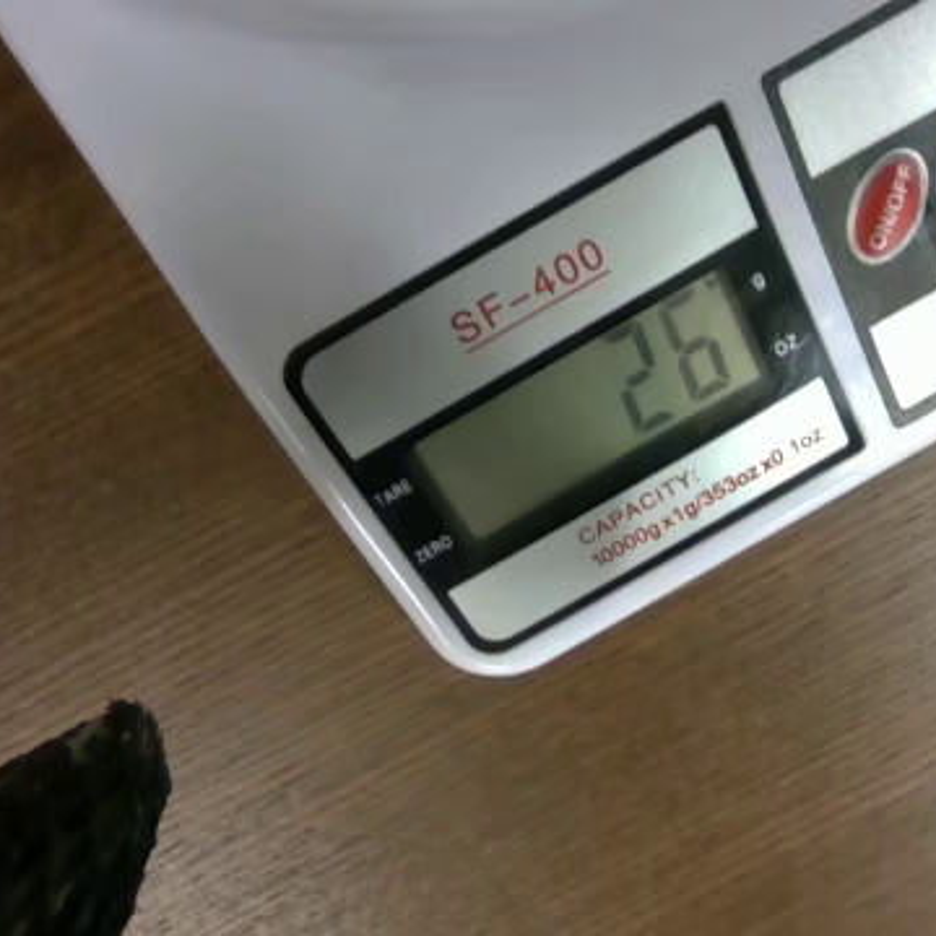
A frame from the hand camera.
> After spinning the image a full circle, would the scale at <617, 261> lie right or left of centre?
right
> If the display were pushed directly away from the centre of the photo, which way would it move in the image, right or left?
right
